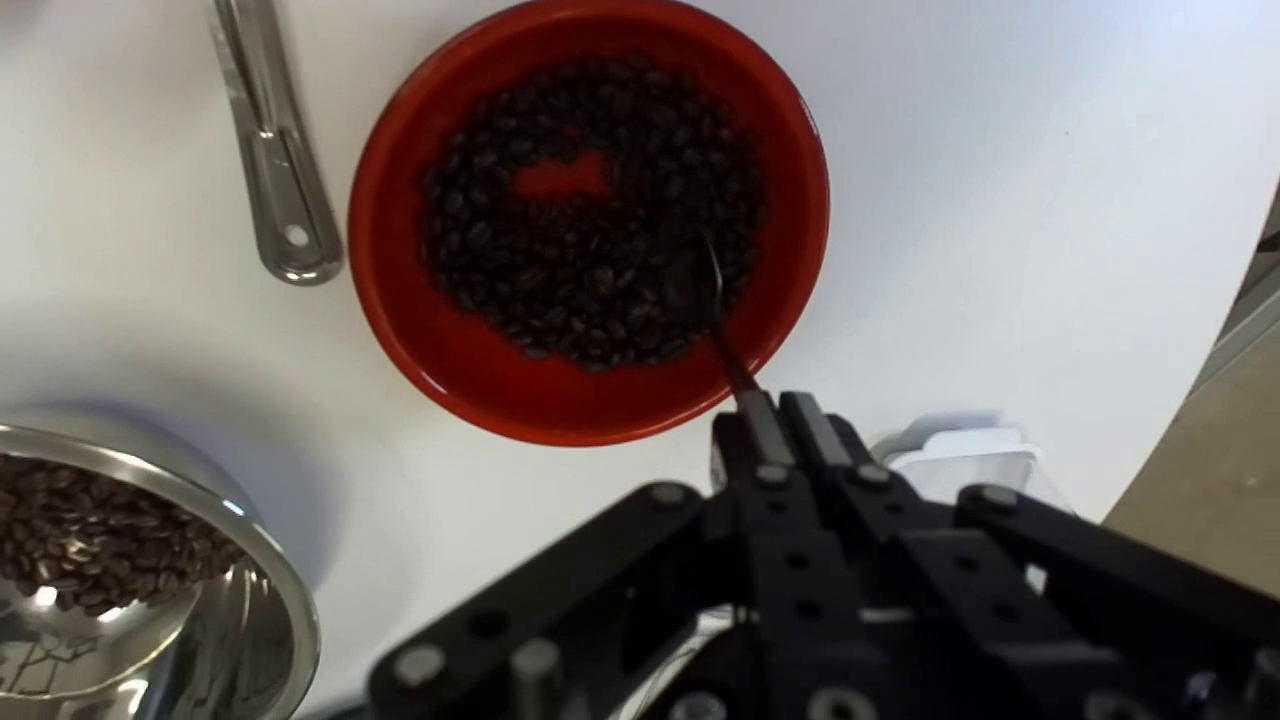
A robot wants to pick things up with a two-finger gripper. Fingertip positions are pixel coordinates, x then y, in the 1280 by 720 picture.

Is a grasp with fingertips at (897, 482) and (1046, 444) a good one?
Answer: Yes

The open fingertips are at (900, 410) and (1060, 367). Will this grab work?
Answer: No

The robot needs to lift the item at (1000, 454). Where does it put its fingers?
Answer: [[893, 488], [1038, 412]]

